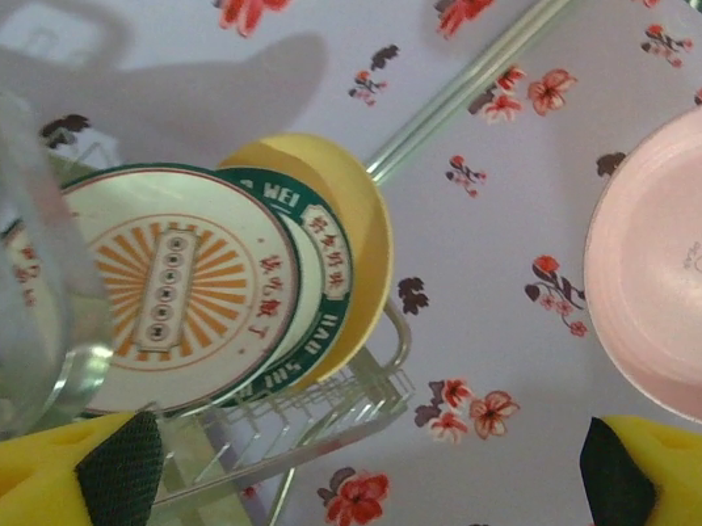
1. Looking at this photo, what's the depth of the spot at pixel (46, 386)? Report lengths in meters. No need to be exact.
Around 0.20 m
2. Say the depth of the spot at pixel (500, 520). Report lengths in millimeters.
Around 683 mm
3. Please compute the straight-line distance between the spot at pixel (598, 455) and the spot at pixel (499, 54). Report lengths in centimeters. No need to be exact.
Around 75 cm
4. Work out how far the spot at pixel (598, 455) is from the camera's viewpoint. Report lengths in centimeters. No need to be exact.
Around 9 cm
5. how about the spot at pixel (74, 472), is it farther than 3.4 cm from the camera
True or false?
True
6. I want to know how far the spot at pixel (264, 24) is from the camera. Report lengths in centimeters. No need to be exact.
Around 49 cm
